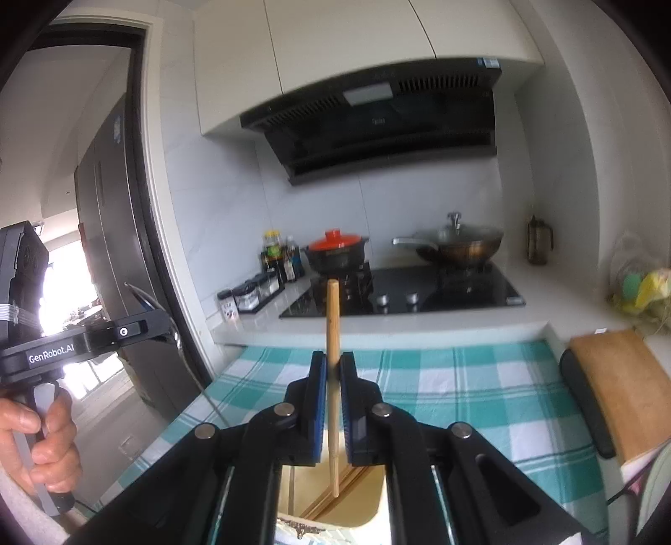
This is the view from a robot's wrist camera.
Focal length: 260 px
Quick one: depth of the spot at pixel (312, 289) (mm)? 1011 millimeters
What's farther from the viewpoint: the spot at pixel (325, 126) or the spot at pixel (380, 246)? The spot at pixel (380, 246)
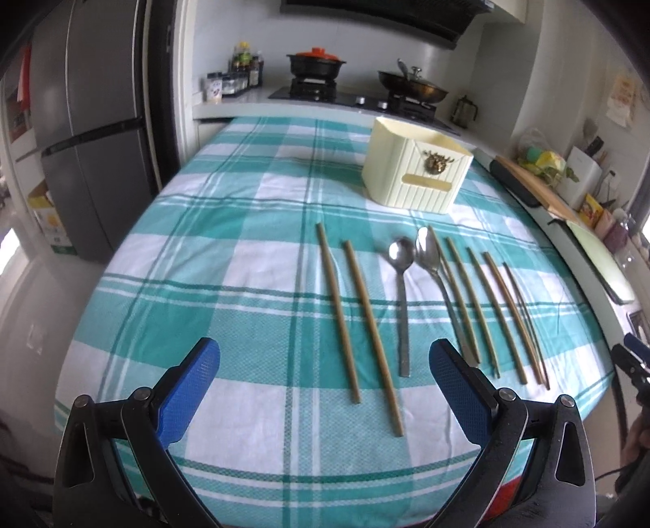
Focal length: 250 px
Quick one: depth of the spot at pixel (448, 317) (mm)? 258 millimeters
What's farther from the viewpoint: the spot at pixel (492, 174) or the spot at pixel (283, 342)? The spot at pixel (492, 174)
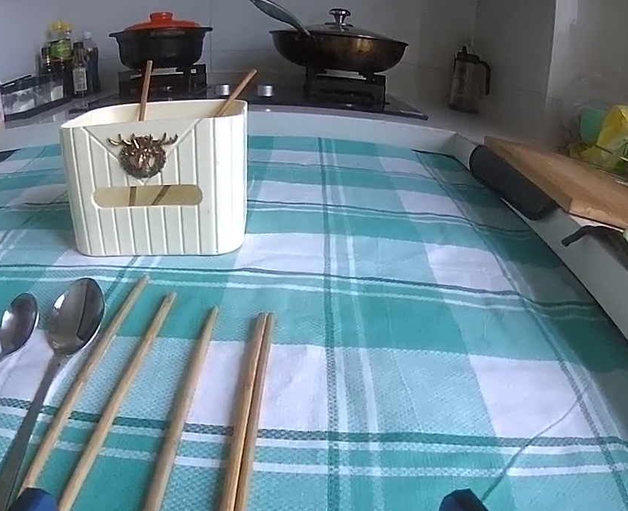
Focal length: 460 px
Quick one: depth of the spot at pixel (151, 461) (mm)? 198 millimeters
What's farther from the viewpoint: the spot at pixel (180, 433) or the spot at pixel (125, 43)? The spot at pixel (125, 43)
